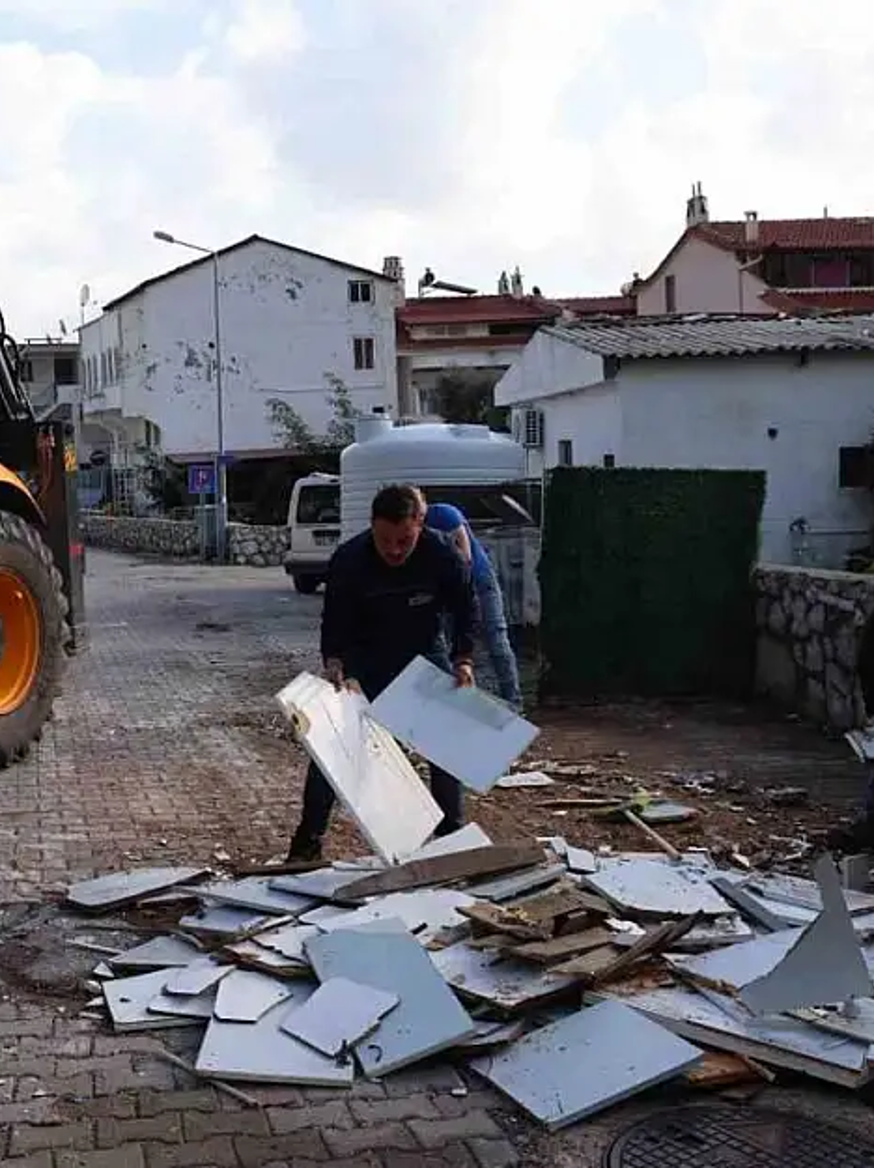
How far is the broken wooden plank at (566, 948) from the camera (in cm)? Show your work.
Edges: (511, 956), (612, 932)
Real size ≈ 32.4 cm
Apparent size = √((612 - 511)² + (956 - 932)²) = 104 px
Focal length ≈ 1450 px
Depth = focal length × real size / apparent size = 1450 × 32.4 / 104 = 451.7 cm
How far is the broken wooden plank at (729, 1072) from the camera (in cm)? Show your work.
Edges: (684, 1074), (774, 1074)
Real size ≈ 24.3 cm
Apparent size = 774 - 684 = 90 px
Depth = focal length × real size / apparent size = 1450 × 24.3 / 90 = 391.5 cm
